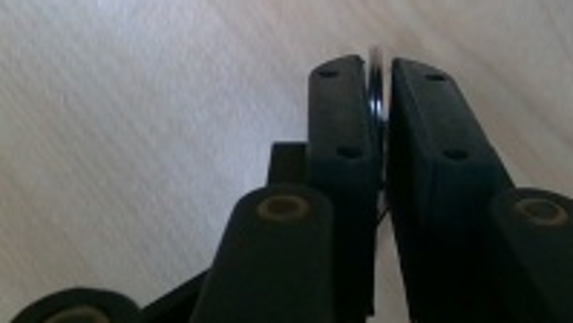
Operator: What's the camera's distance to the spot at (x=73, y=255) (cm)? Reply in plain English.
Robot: 14.8 cm from the camera.
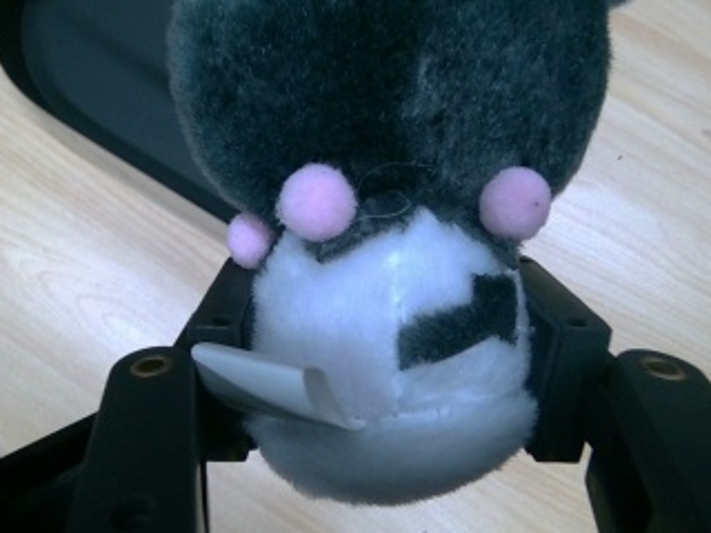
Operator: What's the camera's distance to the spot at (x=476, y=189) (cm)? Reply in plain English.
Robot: 7.1 cm from the camera.
